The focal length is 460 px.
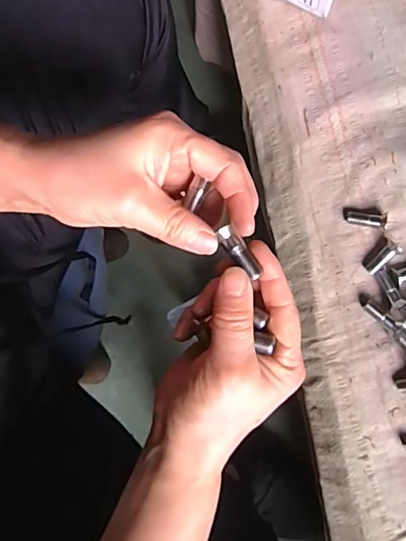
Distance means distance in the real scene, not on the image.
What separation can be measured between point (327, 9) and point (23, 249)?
1.191 feet

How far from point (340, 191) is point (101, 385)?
493 millimetres

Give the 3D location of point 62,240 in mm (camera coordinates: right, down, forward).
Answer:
(-131, -34, 485)

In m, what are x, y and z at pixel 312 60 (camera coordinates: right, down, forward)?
(0.105, -0.205, 0.414)

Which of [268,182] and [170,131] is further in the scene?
[268,182]

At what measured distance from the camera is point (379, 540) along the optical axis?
39.4 centimetres

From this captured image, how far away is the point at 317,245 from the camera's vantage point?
402 mm

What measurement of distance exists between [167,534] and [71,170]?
0.188 meters

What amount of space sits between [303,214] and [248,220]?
16.6 centimetres

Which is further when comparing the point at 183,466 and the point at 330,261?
the point at 330,261

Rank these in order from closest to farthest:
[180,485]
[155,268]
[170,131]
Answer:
1. [170,131]
2. [180,485]
3. [155,268]

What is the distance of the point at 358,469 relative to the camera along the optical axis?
1.309 ft

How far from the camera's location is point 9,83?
368 mm

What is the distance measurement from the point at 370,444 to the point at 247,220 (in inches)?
9.89

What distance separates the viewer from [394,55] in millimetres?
401

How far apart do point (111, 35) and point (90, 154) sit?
0.582ft

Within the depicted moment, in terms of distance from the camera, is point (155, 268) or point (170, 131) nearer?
point (170, 131)

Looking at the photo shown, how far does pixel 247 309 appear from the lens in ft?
0.849

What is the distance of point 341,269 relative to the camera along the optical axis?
40.3 centimetres

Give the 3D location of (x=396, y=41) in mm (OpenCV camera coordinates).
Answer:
(188, -225, 400)

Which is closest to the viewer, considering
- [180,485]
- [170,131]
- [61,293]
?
[170,131]

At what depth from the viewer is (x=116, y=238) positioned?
27.74 inches

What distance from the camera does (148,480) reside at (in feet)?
0.918
